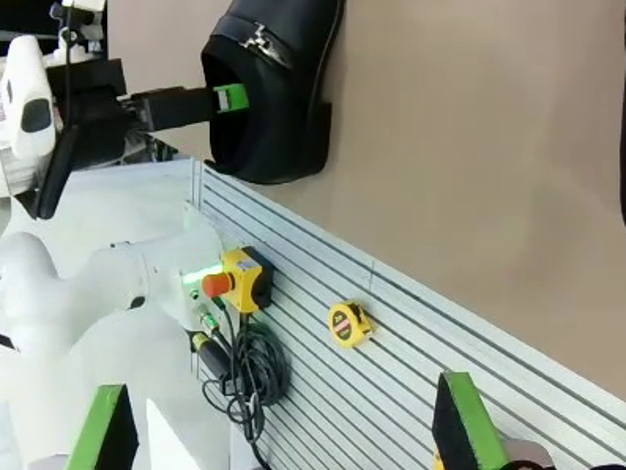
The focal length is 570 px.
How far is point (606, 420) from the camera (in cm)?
44.3
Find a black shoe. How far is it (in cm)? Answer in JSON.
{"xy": [268, 46], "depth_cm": 45.1}
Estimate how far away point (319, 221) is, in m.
0.55
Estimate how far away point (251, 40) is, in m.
0.45
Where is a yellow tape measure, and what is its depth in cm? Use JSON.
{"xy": [349, 325], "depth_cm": 73.5}
